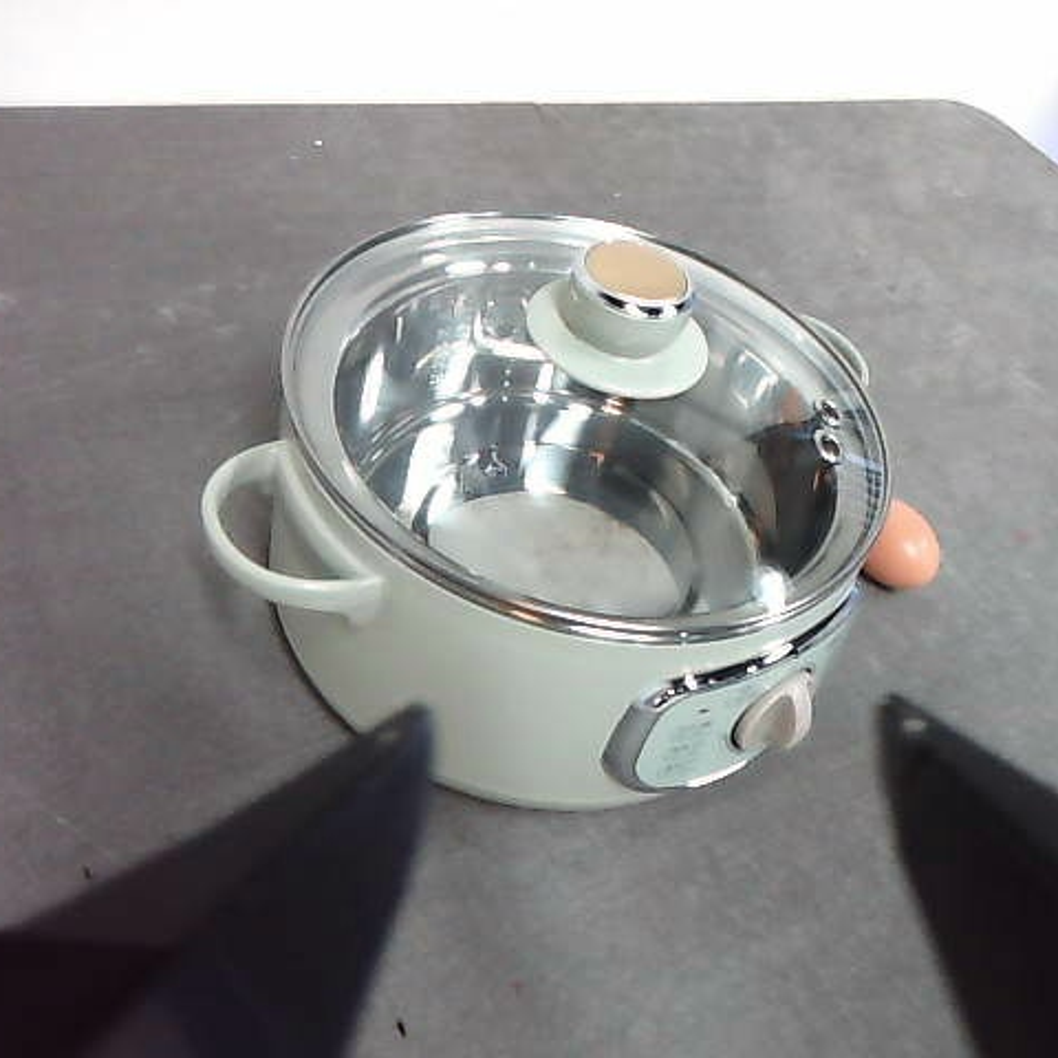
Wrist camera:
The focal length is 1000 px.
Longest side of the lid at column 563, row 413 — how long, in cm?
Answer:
23.2 centimeters.
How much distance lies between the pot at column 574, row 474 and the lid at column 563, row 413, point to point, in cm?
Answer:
3.6 centimeters.
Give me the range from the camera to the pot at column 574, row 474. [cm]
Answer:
50.0 centimeters.
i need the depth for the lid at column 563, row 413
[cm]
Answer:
47.8 centimeters.
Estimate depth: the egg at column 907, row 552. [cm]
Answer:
54.1 centimeters.
